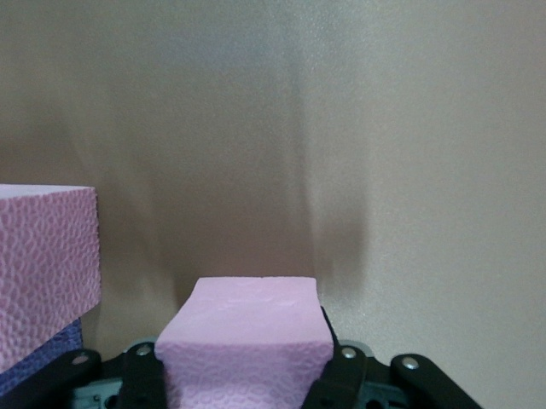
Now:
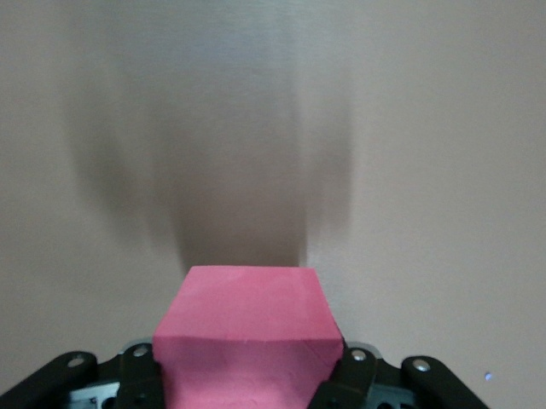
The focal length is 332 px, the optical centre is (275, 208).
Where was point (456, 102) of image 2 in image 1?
out of view
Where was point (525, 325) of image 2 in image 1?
out of view
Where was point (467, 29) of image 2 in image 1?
out of view
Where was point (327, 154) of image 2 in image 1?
out of view
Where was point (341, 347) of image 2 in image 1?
on the gripper
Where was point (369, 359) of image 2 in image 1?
on the gripper
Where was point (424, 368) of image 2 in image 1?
on the gripper
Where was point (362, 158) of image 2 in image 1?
out of view
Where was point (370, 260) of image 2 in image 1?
out of view
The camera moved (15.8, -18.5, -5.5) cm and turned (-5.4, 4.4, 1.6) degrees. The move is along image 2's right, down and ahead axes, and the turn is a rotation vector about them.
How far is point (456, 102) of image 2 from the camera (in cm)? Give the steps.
Same point in image 1: out of view, so can't triangulate
Estimated depth ≈ 17.3 cm
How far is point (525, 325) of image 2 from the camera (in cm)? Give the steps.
Same point in image 1: out of view, so can't triangulate
Estimated depth ≈ 20.7 cm
